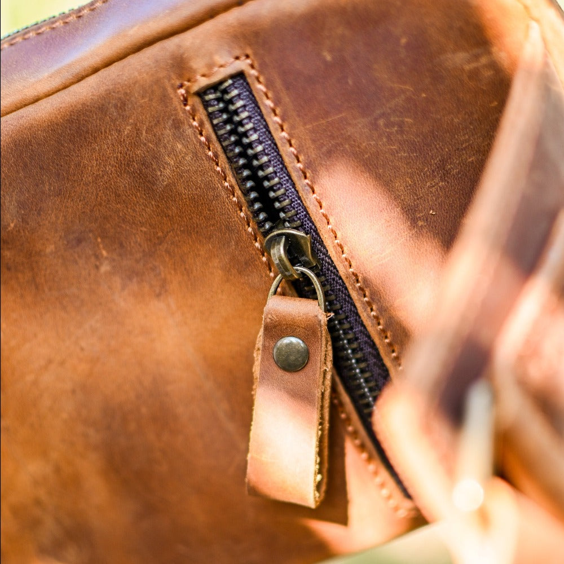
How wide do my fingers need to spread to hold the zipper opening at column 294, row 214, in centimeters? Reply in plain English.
The zipper opening at column 294, row 214 is approximately 1.2 centimeters in width.
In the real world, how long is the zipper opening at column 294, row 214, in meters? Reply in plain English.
The true length of the zipper opening at column 294, row 214, not its pixel size, is 0.108 meters.
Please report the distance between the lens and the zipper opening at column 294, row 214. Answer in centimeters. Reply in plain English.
From the viewpoint of this photo, the zipper opening at column 294, row 214 is 18.4 centimeters away.
